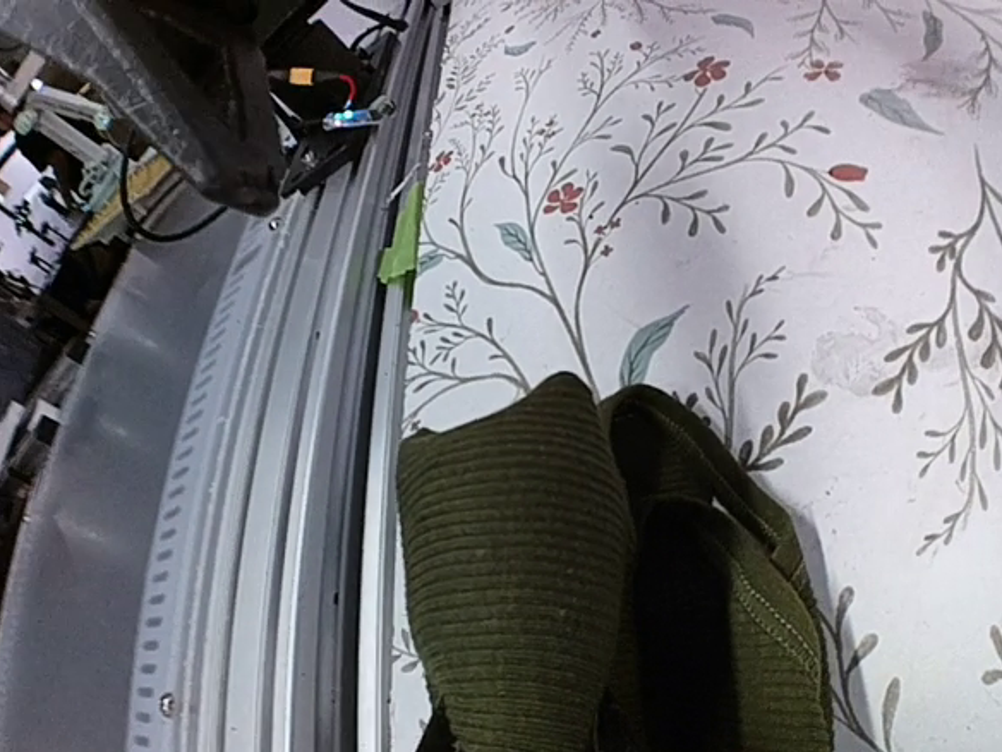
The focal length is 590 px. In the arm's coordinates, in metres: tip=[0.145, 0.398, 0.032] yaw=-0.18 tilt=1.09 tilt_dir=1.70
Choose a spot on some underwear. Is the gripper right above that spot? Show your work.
Underwear: at (544, 603)
Going straight down, the gripper lands at: (528, 707)
Offset right in the picture ≈ 0.017 m
Offset up in the picture ≈ 0.012 m
Picture right, in the arm's axes = (cos(yaw), sin(yaw)) = (cos(-0.18), sin(-0.18)) = (0.984, -0.179)
Picture up, in the arm's axes = (-sin(yaw), cos(yaw)) = (0.179, 0.984)
Move = offset right × picture right + offset up × picture up = 0.017 × (0.984, -0.179) + 0.012 × (0.179, 0.984) = (0.019, 0.009) m
Target = tip + move = (0.145, 0.398) + (0.019, 0.009) = (0.164, 0.407) m
Length of the move = √(0.019² + 0.009²) = 0.021 m
Lined up (within 0.02 m)? 0.021 ≥ 0.02, so no
